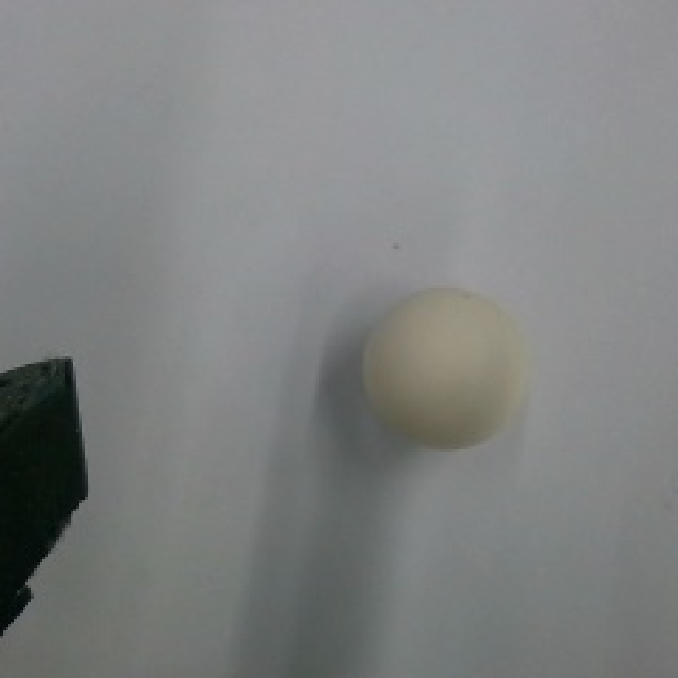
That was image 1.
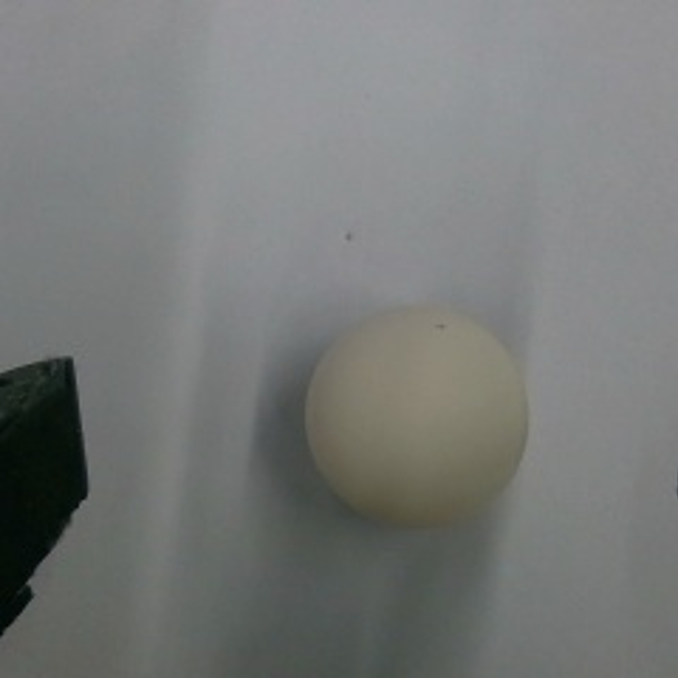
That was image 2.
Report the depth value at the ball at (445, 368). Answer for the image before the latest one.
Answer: It's 5.5 in away.
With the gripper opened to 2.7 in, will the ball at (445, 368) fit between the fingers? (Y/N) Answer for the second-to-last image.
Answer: Y
